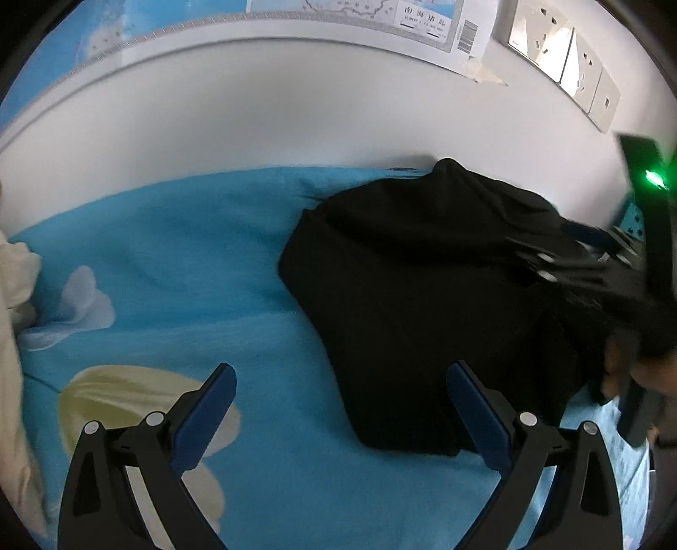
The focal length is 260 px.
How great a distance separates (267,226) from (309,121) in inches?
3.07

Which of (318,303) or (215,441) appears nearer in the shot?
(215,441)

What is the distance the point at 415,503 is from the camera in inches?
3.57

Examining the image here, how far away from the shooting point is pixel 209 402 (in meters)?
0.08

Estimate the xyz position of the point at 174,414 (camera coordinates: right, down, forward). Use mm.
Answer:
(-53, 41, 65)

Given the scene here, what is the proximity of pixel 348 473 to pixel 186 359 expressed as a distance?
10.0 centimetres

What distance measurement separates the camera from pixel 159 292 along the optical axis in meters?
0.14

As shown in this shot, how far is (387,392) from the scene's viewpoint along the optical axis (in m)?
0.11

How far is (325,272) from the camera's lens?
147 millimetres

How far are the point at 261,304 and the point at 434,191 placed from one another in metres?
0.14

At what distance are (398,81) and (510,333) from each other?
0.549 ft

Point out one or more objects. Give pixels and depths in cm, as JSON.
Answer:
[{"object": "blue floral bed sheet", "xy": [169, 253], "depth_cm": 15.6}, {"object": "crumpled black garment", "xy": [423, 296], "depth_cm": 13.6}]

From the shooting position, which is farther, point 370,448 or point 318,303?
point 318,303

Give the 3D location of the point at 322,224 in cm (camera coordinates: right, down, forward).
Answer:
(-0.9, -4.1, 16.2)

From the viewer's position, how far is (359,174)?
179 millimetres

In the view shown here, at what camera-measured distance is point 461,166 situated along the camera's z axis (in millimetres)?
177

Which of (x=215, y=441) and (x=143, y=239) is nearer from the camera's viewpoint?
(x=215, y=441)

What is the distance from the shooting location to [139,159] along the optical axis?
0.397 feet
